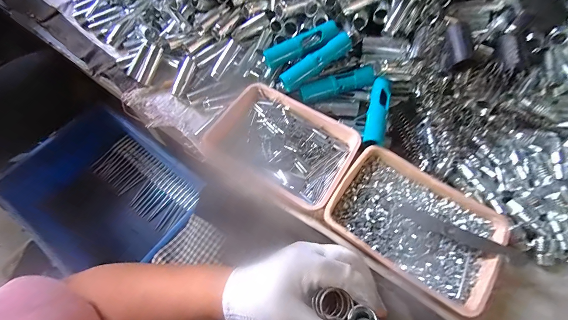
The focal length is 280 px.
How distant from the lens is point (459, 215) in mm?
376

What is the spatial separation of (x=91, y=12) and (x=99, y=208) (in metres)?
0.453

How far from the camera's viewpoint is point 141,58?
19.35 inches

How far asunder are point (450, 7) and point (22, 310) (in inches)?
24.93

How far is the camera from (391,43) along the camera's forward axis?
0.446 meters

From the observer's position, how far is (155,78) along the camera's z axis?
1.637 ft

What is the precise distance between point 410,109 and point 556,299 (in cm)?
31.0

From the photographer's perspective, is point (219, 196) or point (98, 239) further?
point (98, 239)

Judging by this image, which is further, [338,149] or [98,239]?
[98,239]

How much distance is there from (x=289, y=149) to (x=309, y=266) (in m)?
0.230

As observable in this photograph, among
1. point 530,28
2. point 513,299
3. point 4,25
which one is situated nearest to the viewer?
point 513,299

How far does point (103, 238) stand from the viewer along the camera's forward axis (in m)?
0.679

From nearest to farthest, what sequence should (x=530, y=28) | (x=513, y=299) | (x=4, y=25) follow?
(x=513, y=299) < (x=530, y=28) < (x=4, y=25)

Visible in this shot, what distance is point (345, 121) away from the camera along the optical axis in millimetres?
454

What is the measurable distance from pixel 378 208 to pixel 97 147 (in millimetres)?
734

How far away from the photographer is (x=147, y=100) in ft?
1.580

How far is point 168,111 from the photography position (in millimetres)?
476

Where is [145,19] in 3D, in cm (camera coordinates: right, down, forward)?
(-25.4, -25.8, 51.6)

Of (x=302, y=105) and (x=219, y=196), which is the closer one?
(x=302, y=105)

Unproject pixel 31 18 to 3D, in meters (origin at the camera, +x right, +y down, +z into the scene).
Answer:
(-0.521, -0.292, 0.580)

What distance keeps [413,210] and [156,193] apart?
630 millimetres

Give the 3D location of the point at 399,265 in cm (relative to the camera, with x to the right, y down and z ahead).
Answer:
(14.3, 13.1, 34.9)

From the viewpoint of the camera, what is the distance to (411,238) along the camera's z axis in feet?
1.195
